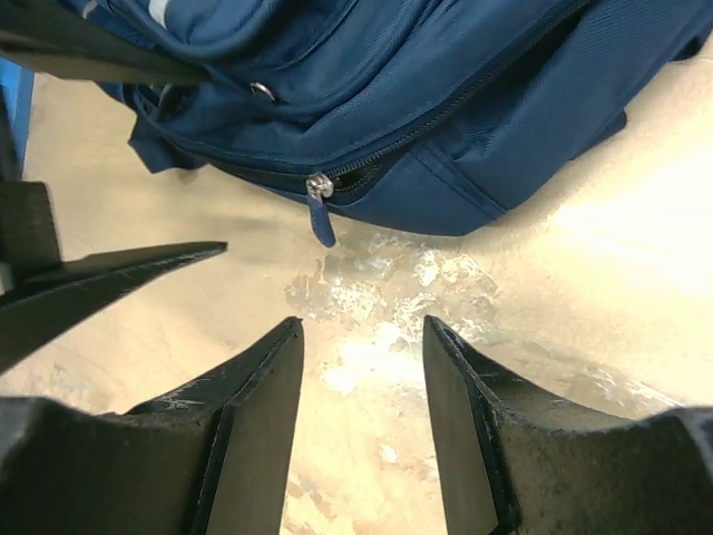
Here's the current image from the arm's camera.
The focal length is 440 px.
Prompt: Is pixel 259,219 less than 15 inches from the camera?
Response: yes

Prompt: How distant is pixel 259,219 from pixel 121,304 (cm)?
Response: 15.0 centimeters

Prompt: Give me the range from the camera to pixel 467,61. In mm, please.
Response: 132 millimeters

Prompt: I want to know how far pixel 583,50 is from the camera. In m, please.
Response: 0.133 meters

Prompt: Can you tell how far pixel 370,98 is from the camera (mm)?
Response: 145 millimeters

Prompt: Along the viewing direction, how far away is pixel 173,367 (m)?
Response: 0.314 meters

